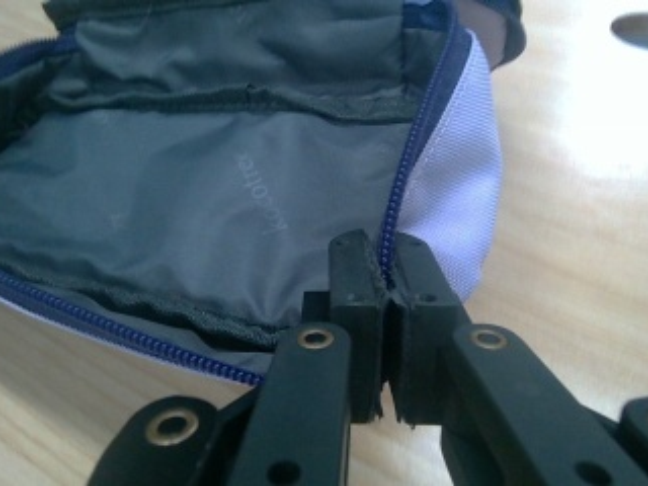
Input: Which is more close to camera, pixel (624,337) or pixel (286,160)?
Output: pixel (624,337)
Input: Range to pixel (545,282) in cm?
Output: 17.7 centimetres
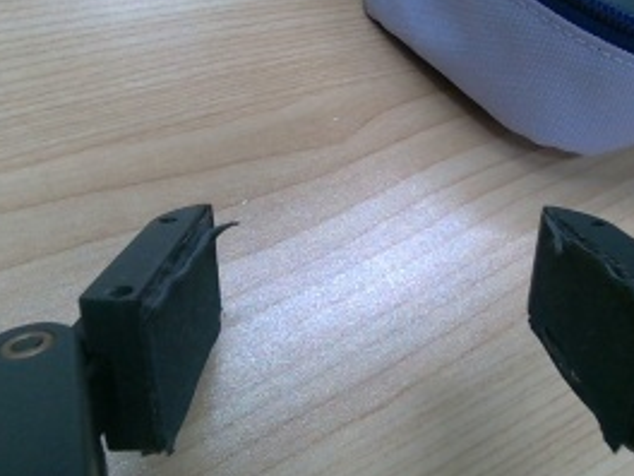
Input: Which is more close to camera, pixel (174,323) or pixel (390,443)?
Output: pixel (174,323)
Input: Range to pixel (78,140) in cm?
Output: 13.1 centimetres
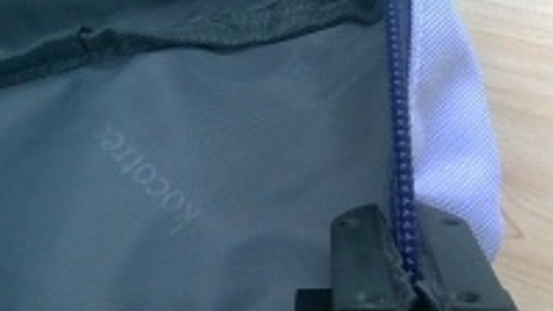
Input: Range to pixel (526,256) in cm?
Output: 17.5 centimetres
